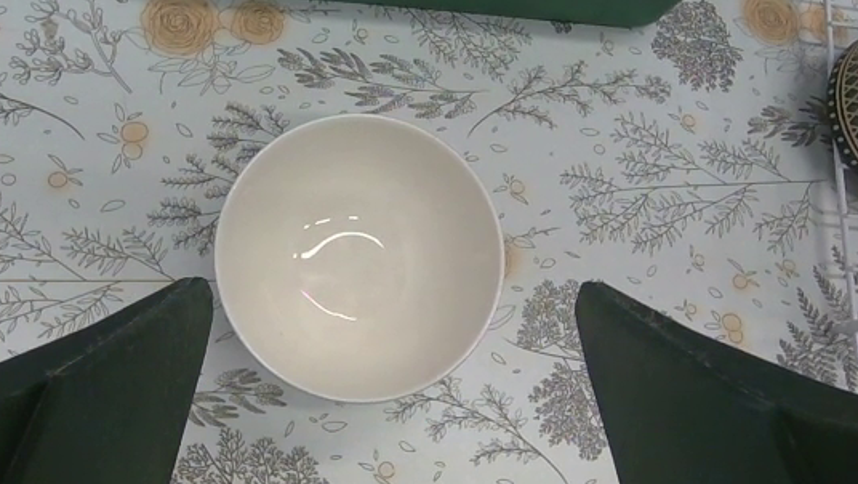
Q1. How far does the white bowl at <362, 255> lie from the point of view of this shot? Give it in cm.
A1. Approximately 31.5 cm

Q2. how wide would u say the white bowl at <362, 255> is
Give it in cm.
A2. Approximately 11.5 cm

